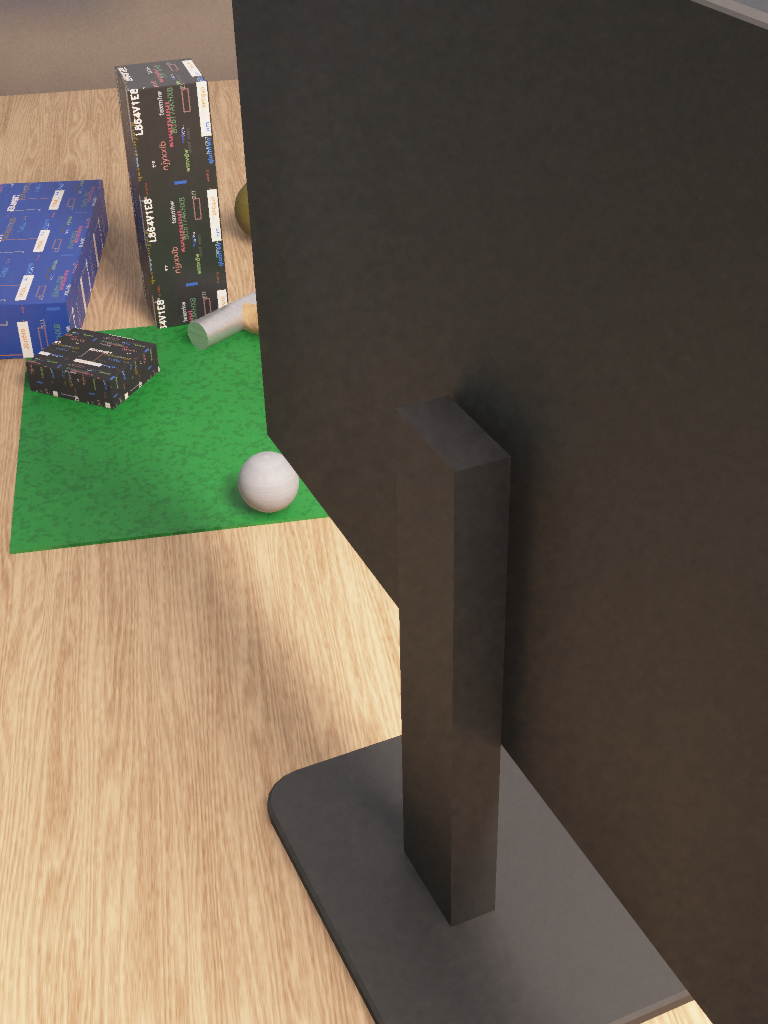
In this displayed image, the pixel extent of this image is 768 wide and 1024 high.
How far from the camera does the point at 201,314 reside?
1.261 meters

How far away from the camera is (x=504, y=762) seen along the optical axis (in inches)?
30.62

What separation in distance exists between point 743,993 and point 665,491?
0.599ft

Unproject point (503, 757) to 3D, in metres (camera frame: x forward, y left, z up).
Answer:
(0.781, -0.068, -0.140)

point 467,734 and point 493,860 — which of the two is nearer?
point 467,734

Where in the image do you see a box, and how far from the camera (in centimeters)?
(173, 188), 118.9 centimeters

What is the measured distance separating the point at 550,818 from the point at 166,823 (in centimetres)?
21.2

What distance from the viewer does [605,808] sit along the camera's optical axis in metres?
0.545

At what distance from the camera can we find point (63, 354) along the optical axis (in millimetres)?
1159

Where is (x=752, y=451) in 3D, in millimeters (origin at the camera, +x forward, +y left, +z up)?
(394, -106, 17)

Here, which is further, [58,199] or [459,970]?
[58,199]

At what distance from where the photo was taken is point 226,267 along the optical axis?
137.2cm

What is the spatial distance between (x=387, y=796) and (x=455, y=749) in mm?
154

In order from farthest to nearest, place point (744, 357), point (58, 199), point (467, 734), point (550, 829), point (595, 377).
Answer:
point (58, 199)
point (550, 829)
point (467, 734)
point (595, 377)
point (744, 357)

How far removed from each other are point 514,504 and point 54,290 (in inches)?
30.01

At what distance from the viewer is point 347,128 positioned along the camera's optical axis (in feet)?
2.014

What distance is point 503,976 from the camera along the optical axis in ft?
2.162

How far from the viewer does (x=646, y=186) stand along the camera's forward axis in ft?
1.343
